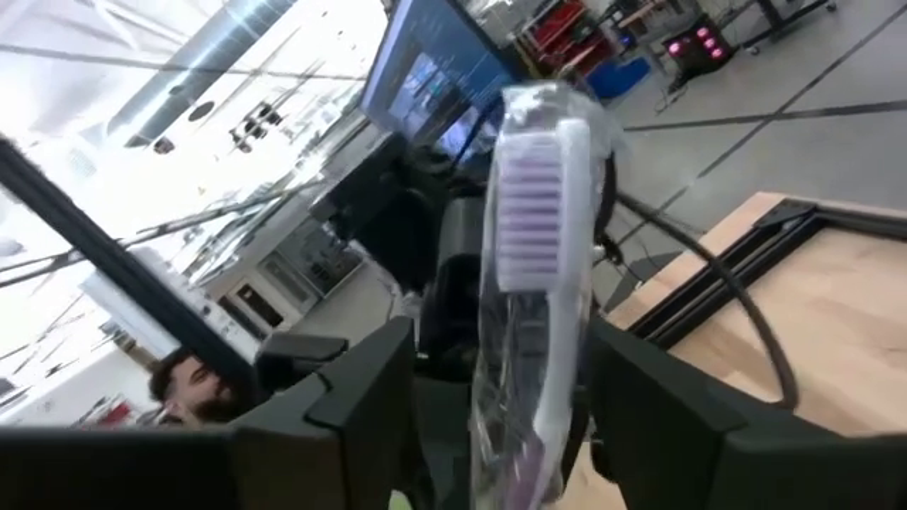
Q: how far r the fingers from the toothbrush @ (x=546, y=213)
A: 0.038 m
